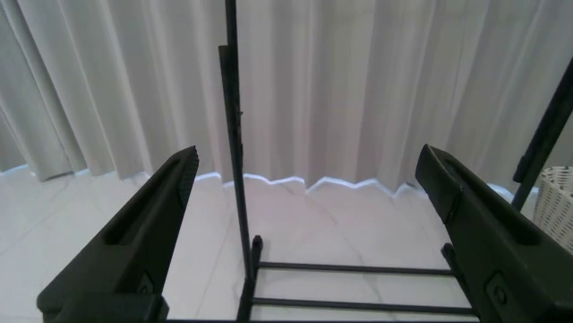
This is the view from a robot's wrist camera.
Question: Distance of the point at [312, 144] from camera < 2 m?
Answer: Yep

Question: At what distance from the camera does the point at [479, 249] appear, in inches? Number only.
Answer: 6.0

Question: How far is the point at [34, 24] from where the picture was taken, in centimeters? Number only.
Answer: 117.3

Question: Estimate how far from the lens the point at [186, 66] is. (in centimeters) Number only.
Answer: 124.2

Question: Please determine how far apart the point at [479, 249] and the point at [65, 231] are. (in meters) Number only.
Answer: 1.443

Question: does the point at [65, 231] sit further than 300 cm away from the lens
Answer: Nope

